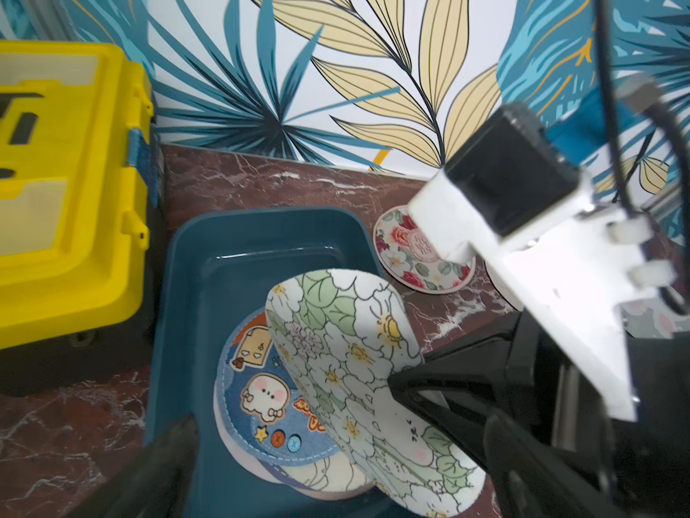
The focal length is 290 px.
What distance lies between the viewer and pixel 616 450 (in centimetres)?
9.2

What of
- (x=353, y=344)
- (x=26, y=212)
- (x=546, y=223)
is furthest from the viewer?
(x=26, y=212)

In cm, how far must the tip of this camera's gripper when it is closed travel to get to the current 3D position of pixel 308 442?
23.6

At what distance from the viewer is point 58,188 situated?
0.745ft

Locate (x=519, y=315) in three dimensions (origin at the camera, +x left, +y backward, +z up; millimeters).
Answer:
(-82, -138, -25)

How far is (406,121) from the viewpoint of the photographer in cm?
54.8

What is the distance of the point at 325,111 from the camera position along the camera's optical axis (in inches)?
20.77

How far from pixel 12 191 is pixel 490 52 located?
1.992ft

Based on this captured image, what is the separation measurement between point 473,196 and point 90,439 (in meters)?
0.396

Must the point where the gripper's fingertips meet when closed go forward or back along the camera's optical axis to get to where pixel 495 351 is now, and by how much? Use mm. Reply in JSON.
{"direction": "forward", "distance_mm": 31}

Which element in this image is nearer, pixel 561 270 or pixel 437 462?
pixel 561 270

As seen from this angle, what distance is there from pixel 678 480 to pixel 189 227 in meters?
0.408

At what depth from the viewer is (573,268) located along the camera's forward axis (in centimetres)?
9.7

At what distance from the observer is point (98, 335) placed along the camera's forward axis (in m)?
0.222

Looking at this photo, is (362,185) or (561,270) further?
(362,185)

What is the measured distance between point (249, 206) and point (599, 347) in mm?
475

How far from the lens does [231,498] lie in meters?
0.275

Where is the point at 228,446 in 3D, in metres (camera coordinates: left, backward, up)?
(0.119, -0.295, -0.179)

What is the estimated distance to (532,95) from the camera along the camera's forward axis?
0.517 m

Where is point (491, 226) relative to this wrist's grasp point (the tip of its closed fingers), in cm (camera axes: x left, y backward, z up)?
(-5.0, -0.2, 6.0)

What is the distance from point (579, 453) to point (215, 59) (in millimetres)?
585

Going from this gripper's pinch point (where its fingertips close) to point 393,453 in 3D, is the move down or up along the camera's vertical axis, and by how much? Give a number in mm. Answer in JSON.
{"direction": "down", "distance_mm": 75}

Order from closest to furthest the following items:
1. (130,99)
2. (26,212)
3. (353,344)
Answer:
(353,344)
(26,212)
(130,99)

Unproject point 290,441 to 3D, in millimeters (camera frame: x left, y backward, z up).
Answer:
(55, -293, -173)

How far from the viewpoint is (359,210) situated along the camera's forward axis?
20.62 inches

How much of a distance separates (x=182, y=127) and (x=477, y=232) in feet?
2.004

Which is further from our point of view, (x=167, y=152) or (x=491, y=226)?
(x=167, y=152)
